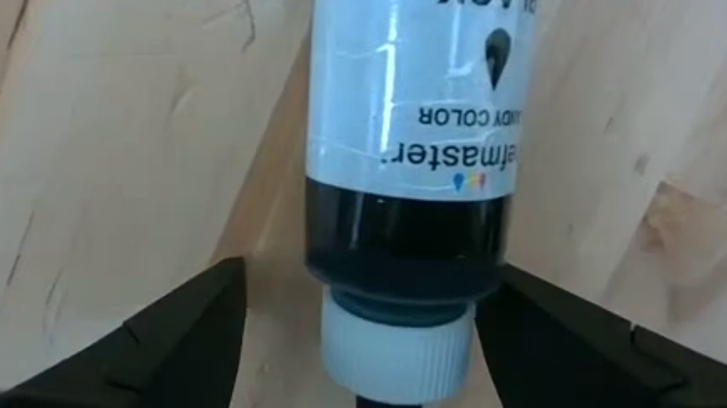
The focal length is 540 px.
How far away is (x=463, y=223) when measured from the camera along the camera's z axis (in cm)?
7.9

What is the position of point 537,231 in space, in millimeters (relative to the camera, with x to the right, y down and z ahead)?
(40, 6, 129)

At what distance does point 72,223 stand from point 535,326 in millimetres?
83

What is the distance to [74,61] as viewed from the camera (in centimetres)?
9.0

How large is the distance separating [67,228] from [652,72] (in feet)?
0.426

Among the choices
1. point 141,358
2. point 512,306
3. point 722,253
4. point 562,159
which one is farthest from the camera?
point 722,253

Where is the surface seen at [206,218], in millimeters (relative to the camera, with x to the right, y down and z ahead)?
(-31, 3, 105)

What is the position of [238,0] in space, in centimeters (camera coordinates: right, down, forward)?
(-2.3, -3.7, 9.6)

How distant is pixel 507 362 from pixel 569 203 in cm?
5.0

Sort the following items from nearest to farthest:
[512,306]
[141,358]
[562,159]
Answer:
[141,358] → [512,306] → [562,159]

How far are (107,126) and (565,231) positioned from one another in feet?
0.338

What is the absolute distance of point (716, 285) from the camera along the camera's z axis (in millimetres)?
151

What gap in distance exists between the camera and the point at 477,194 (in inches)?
3.10

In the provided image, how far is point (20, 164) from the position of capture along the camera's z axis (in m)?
0.092

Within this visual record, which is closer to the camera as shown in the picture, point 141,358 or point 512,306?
point 141,358

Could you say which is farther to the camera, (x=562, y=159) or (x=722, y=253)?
(x=722, y=253)

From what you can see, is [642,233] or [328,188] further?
[642,233]

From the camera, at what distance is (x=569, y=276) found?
0.444ft

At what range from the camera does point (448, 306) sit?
8.6 centimetres

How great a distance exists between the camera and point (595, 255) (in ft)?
0.447

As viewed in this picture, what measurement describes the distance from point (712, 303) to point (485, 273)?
101mm

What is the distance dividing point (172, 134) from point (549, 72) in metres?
0.080

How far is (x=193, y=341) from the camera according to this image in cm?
7.1
